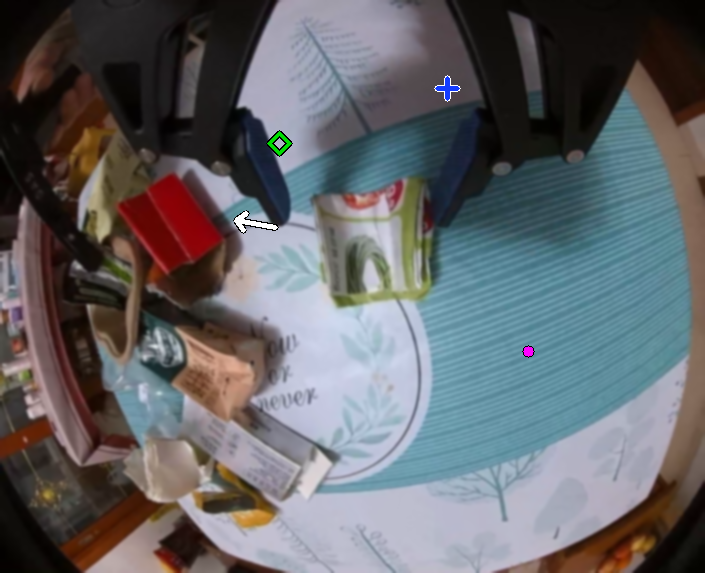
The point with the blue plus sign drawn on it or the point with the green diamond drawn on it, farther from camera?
The point with the green diamond drawn on it is farther.
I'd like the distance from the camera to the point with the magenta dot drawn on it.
13.6 cm or so.
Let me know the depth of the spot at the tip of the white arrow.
I'd say 16.8 cm.
